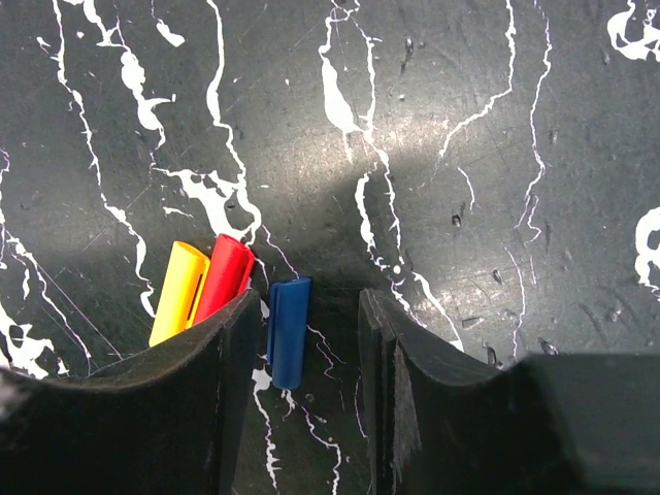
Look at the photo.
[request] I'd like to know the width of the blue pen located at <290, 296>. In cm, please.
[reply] Somewhere near 1.4 cm.
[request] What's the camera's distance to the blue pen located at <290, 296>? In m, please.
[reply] About 0.147 m.
